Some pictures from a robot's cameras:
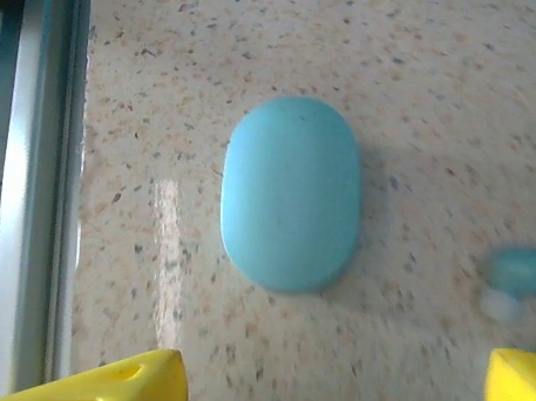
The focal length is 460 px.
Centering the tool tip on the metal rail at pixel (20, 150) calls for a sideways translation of 4 in to the left.
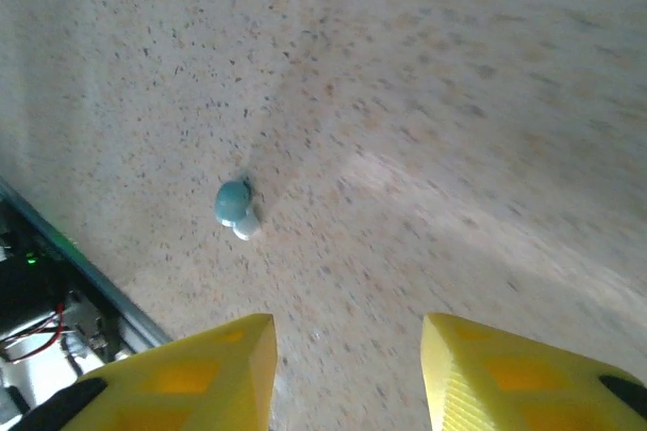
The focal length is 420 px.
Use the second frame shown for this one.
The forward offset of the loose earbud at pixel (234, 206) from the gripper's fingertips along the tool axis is 4 in.
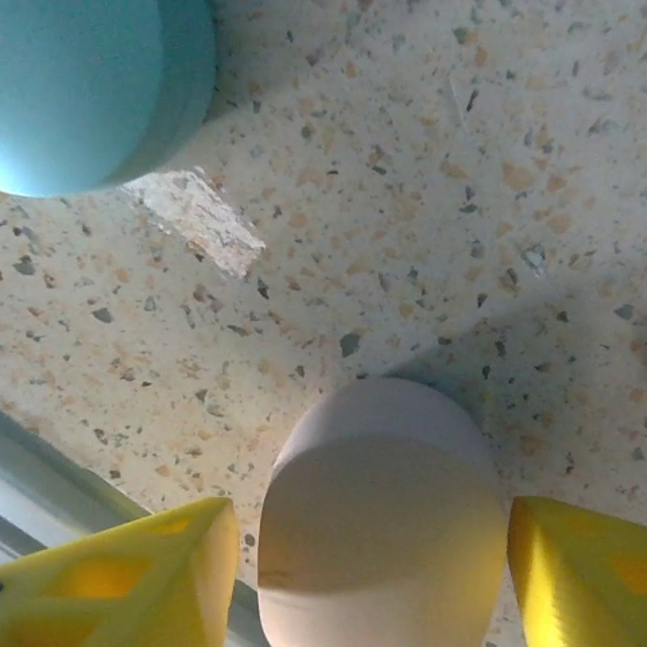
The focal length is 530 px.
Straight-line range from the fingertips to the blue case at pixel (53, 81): 3 in.
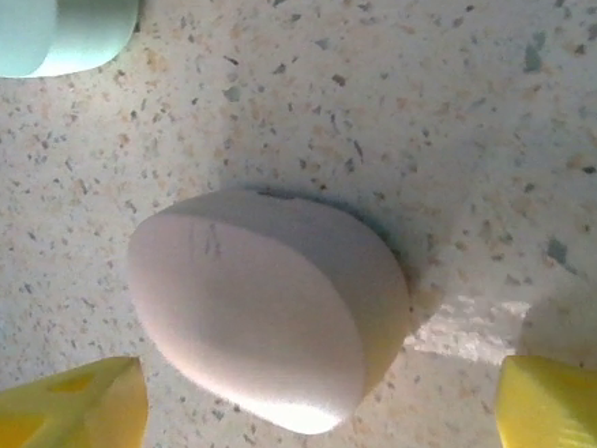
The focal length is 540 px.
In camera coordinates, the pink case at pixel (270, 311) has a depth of 4 in.
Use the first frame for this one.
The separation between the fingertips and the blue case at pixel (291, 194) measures 2 in.
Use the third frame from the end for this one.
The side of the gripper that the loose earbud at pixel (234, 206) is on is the left.
